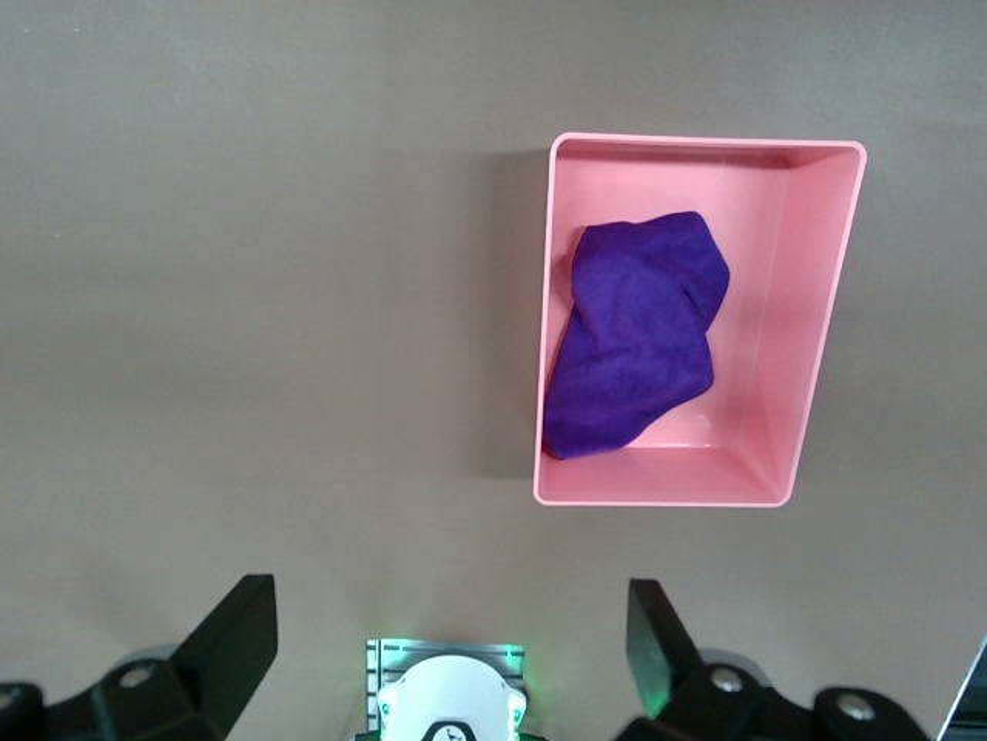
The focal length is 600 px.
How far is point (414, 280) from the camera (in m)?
0.58
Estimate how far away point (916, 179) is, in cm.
55.2
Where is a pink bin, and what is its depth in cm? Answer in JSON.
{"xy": [818, 309], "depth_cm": 50.0}
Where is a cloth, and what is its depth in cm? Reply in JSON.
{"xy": [633, 331], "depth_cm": 57.6}
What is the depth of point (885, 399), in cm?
62.9
